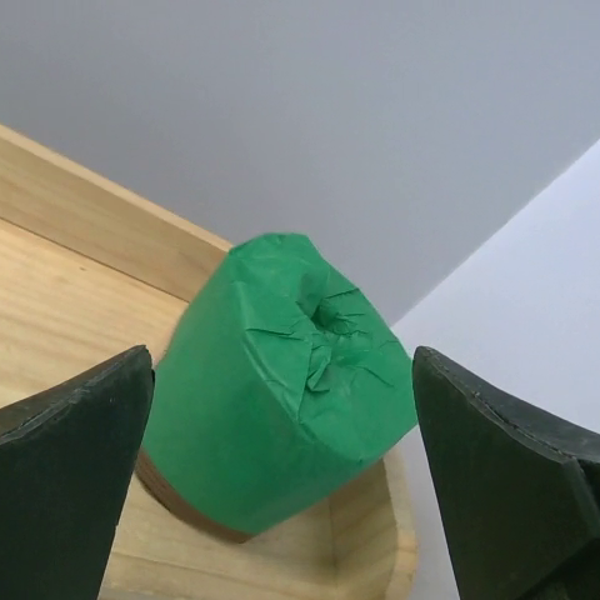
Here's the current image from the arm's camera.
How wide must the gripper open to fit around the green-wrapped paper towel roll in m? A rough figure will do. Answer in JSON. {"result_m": 0.14}
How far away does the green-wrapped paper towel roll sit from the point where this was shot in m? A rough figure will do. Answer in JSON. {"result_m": 0.18}
